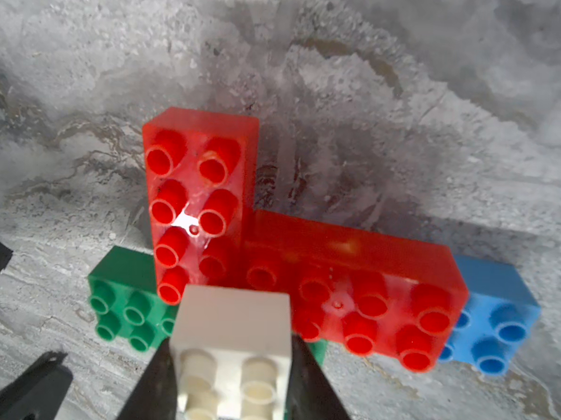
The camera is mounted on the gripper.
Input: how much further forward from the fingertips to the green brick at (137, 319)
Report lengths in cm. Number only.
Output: 2.8
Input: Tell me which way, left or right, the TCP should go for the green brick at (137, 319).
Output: left
